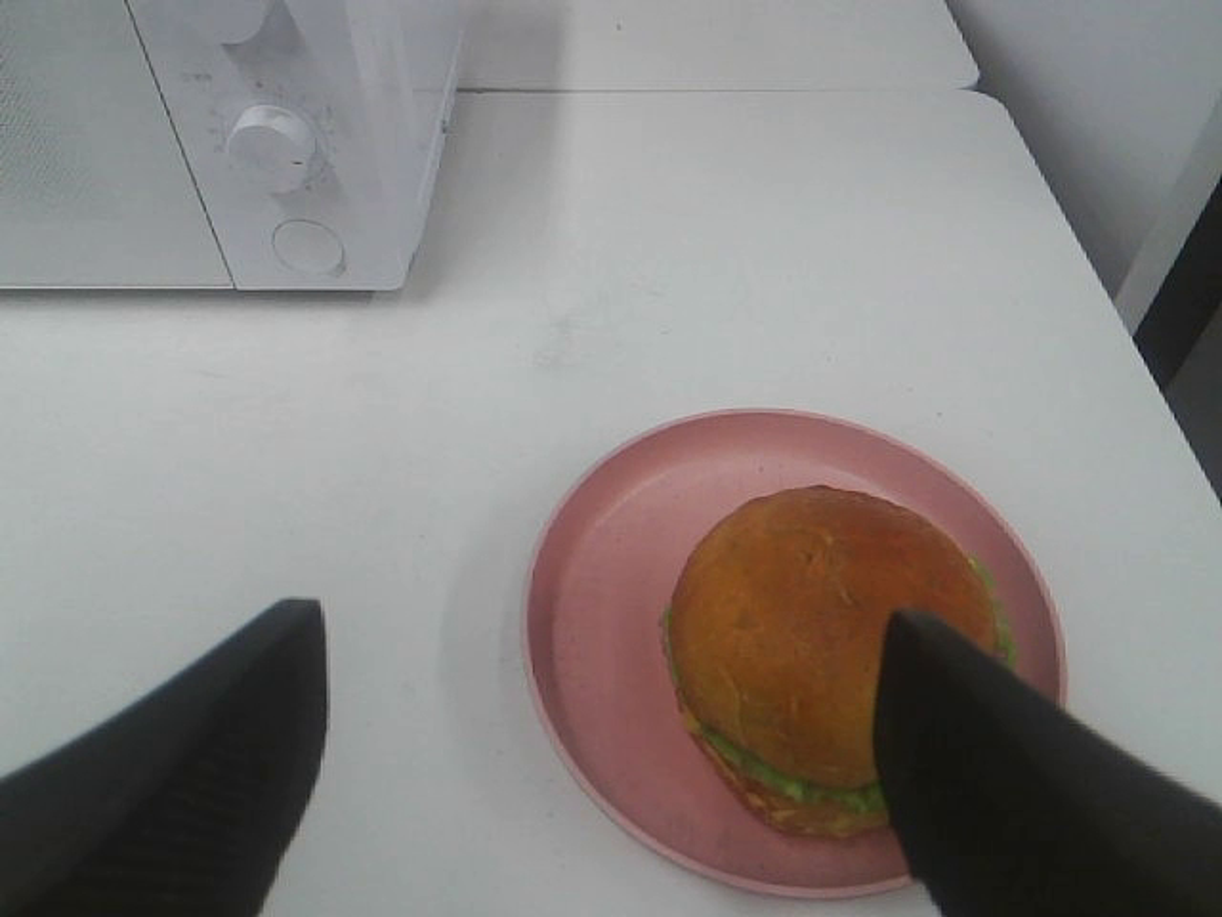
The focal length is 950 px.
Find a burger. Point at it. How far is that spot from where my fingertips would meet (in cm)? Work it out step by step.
Where the fingertips would meet: at (611, 670), depth ≈ 12.0 cm
Burger: at (831, 640), depth ≈ 28.6 cm
Forward = object depth − fingertip depth = 28.6 − 12.0 = 16.6 cm
Right of the fingertips ≈ 6.6 cm
Down from the fingertips ≈ 3.4 cm
Straight-line distance = √(forward² + right² + down²) = √(16.6² + 6.6² + 3.4²) = 18.2 cm
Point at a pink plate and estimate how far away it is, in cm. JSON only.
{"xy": [611, 575], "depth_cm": 40.6}
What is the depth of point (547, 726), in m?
0.344
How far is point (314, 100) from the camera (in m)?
0.441
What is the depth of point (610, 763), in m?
0.352
